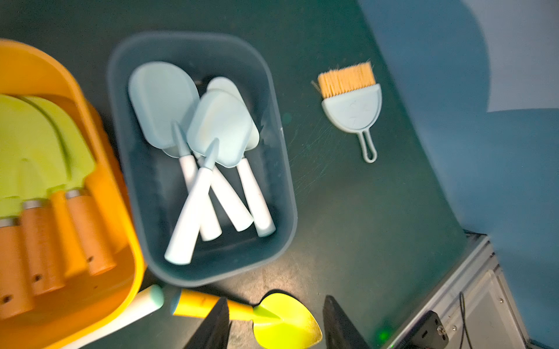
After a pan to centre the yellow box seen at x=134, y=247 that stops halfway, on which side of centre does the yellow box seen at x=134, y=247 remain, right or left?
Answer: Left.
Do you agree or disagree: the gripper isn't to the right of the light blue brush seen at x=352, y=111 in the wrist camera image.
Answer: Agree.
